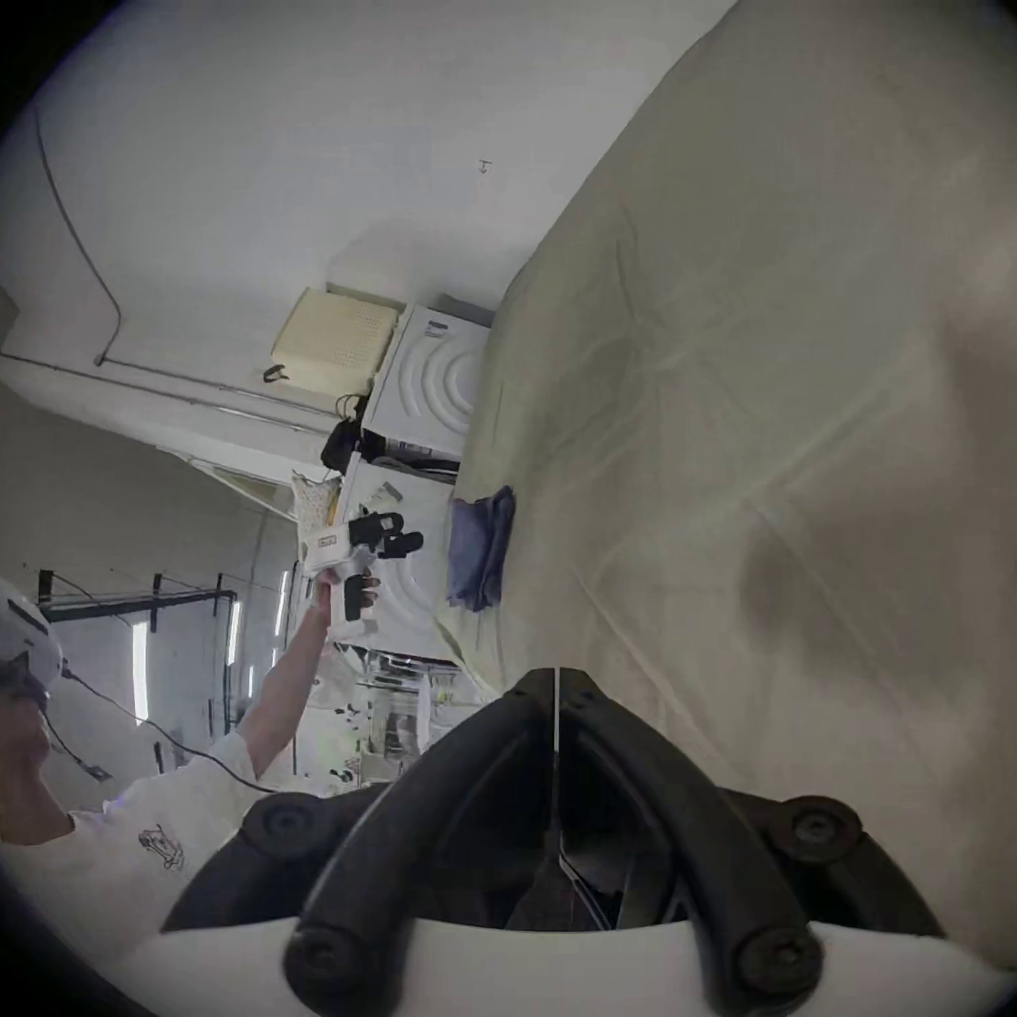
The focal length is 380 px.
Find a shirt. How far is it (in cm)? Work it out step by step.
Pixel: (481, 545)
Endpoints: (473, 611), (484, 497)
Apparent size = sqrt((484 - 473)^2 + (611 - 497)^2) = 115 px
Real size: about 16.1 cm
Distance = focal length * real size / apparent size = 380 * 16.1 / 115 = 53.2 cm
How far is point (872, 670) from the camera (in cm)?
9.1
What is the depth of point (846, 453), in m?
0.119
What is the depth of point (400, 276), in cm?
122.5
